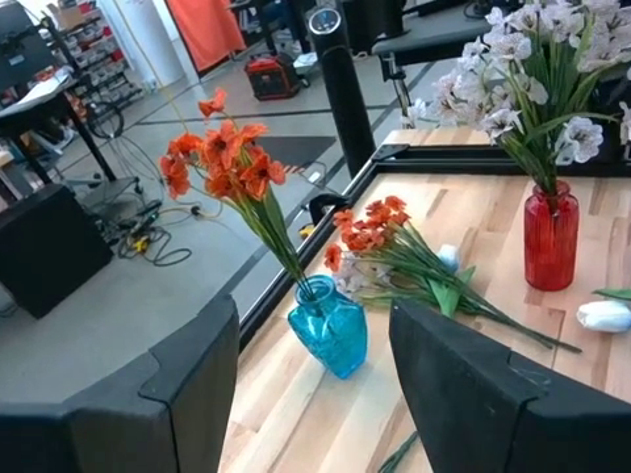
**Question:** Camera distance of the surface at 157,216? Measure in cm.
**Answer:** 290.9 centimetres.

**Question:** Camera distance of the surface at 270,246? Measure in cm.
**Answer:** 42.4 centimetres.

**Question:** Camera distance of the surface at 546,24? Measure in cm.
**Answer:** 38.0 centimetres.

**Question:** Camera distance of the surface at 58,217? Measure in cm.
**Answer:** 232.5 centimetres.

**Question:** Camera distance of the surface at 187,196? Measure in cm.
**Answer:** 302.7 centimetres.

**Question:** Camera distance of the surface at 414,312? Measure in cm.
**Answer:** 9.8 centimetres.

